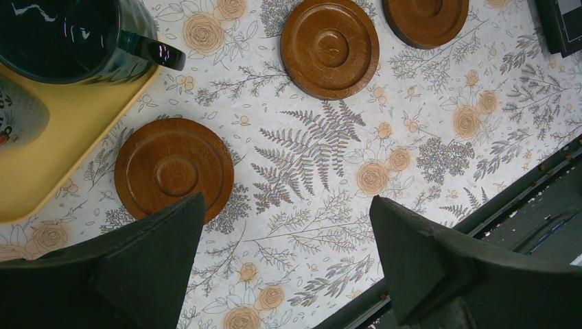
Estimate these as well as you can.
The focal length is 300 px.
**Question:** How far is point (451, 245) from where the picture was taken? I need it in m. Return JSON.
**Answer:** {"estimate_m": 0.083}

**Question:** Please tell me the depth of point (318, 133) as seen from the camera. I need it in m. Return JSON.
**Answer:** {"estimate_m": 0.324}

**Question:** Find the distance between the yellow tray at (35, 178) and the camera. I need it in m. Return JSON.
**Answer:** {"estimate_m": 0.263}

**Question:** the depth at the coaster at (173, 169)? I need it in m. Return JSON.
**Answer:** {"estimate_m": 0.285}

